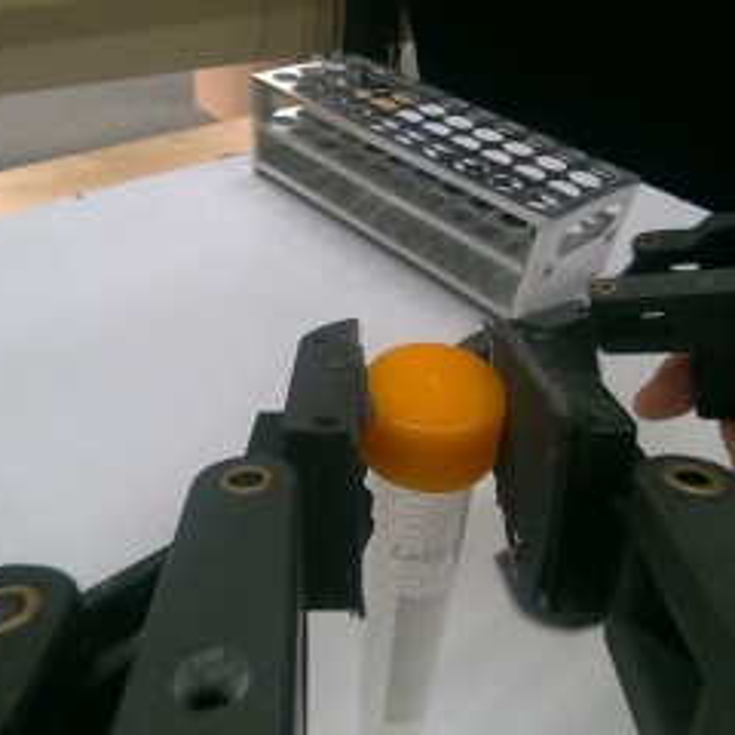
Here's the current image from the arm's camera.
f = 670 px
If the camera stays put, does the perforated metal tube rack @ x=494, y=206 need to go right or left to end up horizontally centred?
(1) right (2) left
(2) left

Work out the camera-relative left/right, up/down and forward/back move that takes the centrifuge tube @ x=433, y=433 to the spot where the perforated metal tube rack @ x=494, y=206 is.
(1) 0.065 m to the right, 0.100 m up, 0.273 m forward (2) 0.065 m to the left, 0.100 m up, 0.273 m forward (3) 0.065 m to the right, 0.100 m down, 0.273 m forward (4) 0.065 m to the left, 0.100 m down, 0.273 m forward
(1) 0.065 m to the right, 0.100 m up, 0.273 m forward

